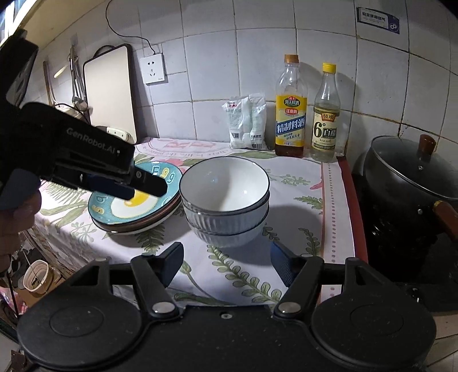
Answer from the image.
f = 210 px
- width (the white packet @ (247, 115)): 9.8 centimeters
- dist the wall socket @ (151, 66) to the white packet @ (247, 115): 33.9 centimeters
